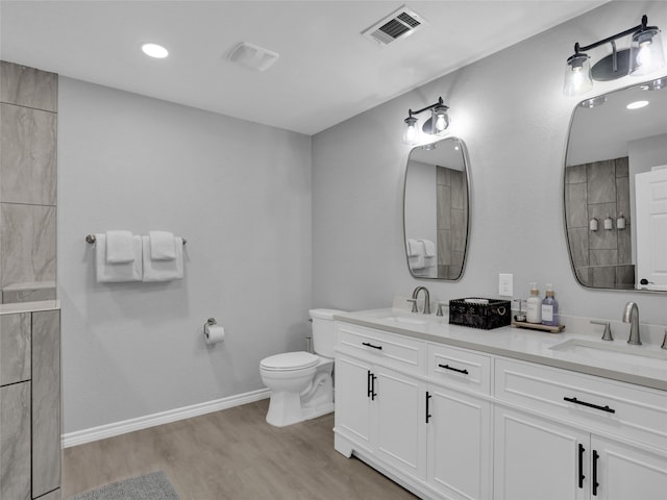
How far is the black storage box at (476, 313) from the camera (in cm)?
210.7
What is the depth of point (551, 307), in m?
1.97
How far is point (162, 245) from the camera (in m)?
2.82
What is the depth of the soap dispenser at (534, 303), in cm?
202.7
